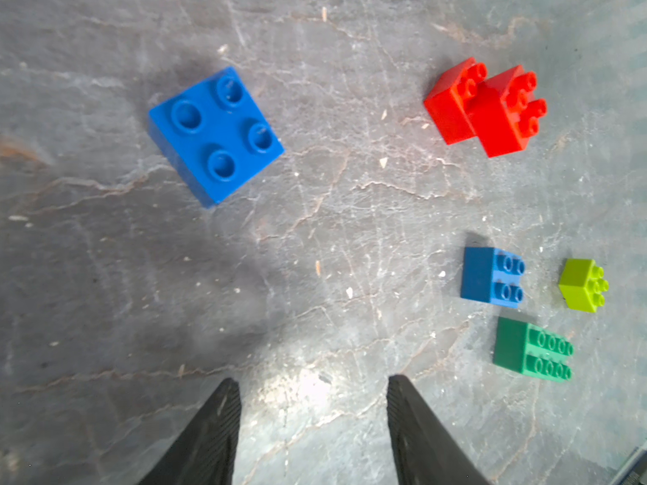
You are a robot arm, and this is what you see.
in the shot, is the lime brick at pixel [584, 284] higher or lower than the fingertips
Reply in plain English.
In the shot, the lime brick at pixel [584, 284] appears higher than the fingertips.
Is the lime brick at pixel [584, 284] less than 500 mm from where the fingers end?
Yes.
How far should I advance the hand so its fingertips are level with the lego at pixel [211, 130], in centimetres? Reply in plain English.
The fingertips would draw level with the lego at pixel [211, 130] after a forward move of 3.3 cm.
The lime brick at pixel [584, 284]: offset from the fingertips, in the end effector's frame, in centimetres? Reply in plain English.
In the end effector's own frame, reaching the lime brick at pixel [584, 284] takes a move of 23.3 cm right, 5.6 cm down and 13.5 cm forward.
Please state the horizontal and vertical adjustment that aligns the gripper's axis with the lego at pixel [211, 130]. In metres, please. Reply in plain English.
In the tool frame, pointing the fingers straight at the lego at pixel [211, 130] calls for a shift of 0.032 m left and 0.075 m up.
